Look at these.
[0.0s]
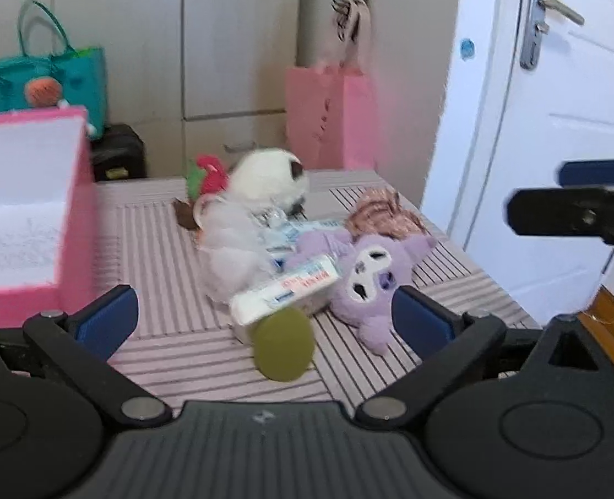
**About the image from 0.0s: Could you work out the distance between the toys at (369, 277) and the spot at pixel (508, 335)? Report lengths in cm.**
21.5 cm

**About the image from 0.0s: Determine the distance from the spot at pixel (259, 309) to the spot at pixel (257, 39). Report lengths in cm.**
103.4 cm

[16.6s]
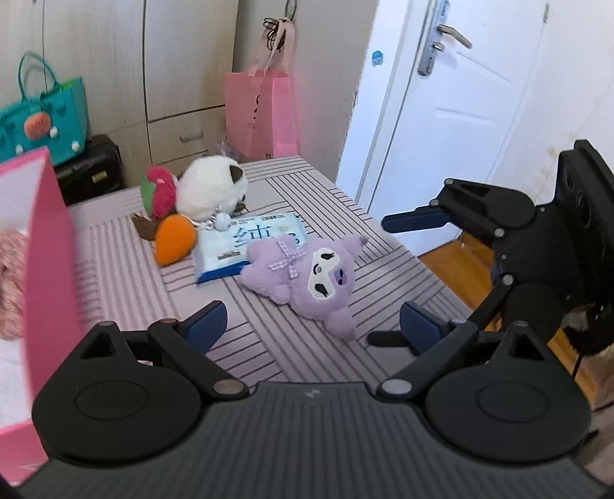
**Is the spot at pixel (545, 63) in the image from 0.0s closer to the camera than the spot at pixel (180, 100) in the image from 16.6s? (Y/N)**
Y

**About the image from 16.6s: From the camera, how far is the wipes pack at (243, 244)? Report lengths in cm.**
27.8 cm

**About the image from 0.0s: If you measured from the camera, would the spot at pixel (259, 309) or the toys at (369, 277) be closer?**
the spot at pixel (259, 309)

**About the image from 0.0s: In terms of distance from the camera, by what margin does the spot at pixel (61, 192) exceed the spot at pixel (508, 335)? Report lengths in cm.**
29.4 cm

